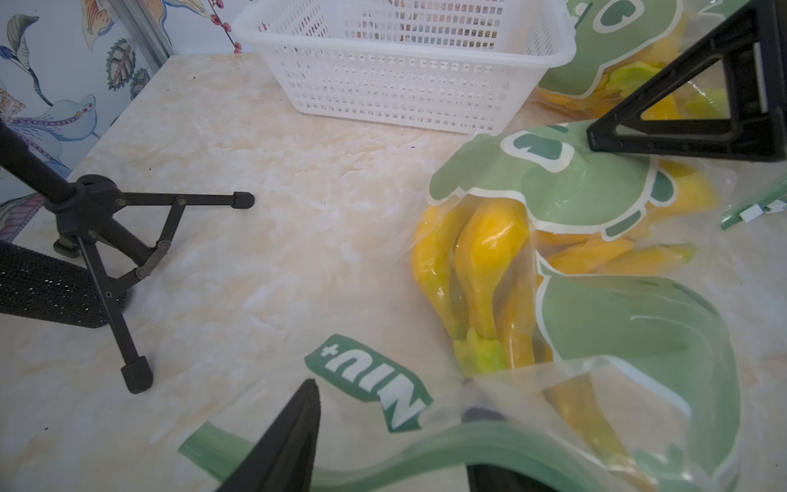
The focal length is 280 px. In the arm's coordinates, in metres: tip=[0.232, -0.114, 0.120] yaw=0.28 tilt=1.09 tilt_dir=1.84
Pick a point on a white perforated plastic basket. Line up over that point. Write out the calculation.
White perforated plastic basket: at (441, 65)
Where the gripper would land: (389, 422)
Error right in the image ≈ 0.050 m
Error up in the image ≈ 0.259 m
Image right, in the arm's axes = (cos(yaw), sin(yaw)) = (cos(0.28), sin(0.28)) = (0.961, 0.276)
Image up, in the arm's axes = (-sin(yaw), cos(yaw)) = (-0.276, 0.961)
Move = error right × image right + error up × image up = 0.050 × (0.961, 0.276) + 0.259 × (-0.276, 0.961) = (-0.023, 0.263) m
Goal = tip + move = (0.232, -0.114) + (-0.023, 0.263) = (0.209, 0.149) m
Distance to move = √((-0.023)² + 0.263²) = 0.264 m
Already lined up (within 0.02 m)? 0.264 ≥ 0.02, so no
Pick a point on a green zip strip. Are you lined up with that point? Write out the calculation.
Green zip strip: at (490, 443)
Where the gripper would land: (389, 422)
Error right in the image ≈ 0.025 m
Error up in the image ≈ -0.014 m
Image right, in the arm's axes = (cos(yaw), sin(yaw)) = (cos(0.28), sin(0.28)) = (0.961, 0.276)
Image up, in the arm's axes = (-sin(yaw), cos(yaw)) = (-0.276, 0.961)
Move = error right × image right + error up × image up = 0.025 × (0.961, 0.276) + (-0.014) × (-0.276, 0.961) = (0.028, -0.007) m
Goal = tip + move = (0.232, -0.114) + (0.028, -0.007) = (0.260, -0.121) m
Distance to move = √(0.028² + (-0.007)²) = 0.029 m
Lined up (within 0.02 m)? 0.029 ≥ 0.02, so no
